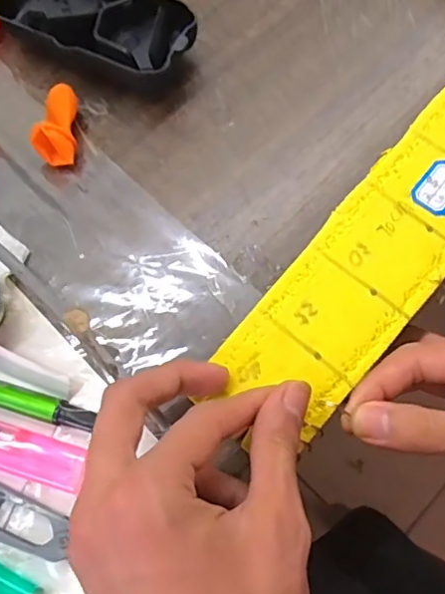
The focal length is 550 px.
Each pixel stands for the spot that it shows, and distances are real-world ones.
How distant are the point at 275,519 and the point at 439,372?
105 millimetres

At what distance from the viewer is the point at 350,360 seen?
248 millimetres

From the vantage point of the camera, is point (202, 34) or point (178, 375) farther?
point (202, 34)

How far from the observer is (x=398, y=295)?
25.5cm

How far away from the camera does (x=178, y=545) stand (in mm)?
159

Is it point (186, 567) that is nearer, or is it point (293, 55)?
point (186, 567)

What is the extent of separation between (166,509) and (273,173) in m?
0.187

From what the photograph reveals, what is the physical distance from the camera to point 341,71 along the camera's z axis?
310 mm

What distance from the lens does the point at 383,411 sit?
0.760ft

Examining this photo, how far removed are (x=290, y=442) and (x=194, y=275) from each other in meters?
0.101

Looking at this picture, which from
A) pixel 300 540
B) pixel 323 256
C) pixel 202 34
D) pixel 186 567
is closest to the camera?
pixel 186 567

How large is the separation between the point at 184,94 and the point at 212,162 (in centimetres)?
4.6

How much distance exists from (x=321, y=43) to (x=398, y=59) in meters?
0.045

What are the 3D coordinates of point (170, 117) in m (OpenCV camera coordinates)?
(-0.029, -0.099, 0.304)

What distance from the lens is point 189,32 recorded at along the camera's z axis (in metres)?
0.290

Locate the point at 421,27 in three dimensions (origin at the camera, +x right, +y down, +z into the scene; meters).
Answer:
(0.115, -0.155, 0.316)

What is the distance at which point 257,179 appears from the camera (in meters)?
0.291

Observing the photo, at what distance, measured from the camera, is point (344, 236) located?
264 mm

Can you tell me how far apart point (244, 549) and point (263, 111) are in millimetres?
225

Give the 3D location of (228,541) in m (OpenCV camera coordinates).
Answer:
(0.002, 0.075, 0.170)

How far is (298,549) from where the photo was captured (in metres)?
0.178

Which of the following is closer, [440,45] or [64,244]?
[64,244]

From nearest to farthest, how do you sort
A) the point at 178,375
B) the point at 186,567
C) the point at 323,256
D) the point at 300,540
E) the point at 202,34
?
the point at 186,567 → the point at 300,540 → the point at 178,375 → the point at 323,256 → the point at 202,34
